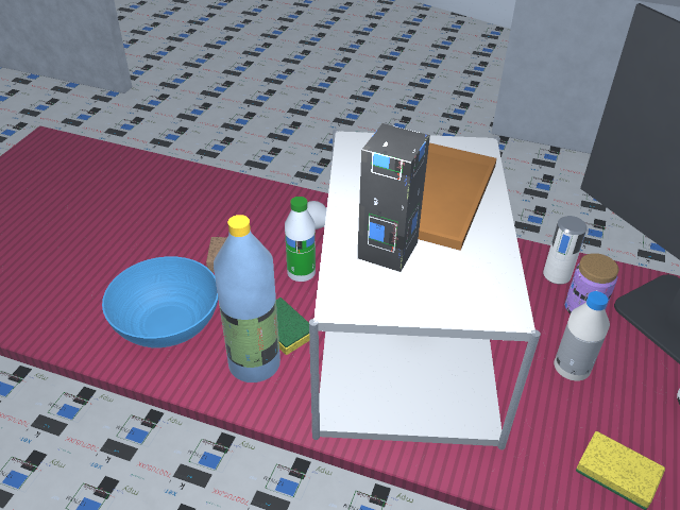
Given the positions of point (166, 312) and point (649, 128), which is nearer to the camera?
point (649, 128)

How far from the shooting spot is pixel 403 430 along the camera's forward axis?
1072mm

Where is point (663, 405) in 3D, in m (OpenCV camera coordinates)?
(0.531, 0.247, 1.132)

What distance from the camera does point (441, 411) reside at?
1.099 meters

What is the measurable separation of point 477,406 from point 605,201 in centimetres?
49.9

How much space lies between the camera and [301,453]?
1086 mm

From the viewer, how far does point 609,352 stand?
1.214m

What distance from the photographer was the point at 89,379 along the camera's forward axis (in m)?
1.173

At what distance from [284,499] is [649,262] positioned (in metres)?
1.487

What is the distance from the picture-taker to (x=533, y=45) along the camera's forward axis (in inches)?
104.49

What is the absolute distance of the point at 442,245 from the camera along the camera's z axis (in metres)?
1.018

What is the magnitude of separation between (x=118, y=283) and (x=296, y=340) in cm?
33.6

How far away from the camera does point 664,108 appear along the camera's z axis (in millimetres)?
1139

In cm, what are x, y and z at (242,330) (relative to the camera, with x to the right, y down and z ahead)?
(-14.9, 11.7, 107.1)

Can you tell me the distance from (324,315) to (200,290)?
431 millimetres

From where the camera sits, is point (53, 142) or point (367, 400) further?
point (53, 142)

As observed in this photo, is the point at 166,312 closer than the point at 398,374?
No

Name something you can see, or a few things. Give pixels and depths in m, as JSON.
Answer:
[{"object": "bowl", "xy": [160, 301], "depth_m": 1.283}, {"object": "bottle", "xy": [582, 338], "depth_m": 1.100}, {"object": "sponge", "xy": [621, 470], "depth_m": 1.017}, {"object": "box", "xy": [391, 196], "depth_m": 0.895}]
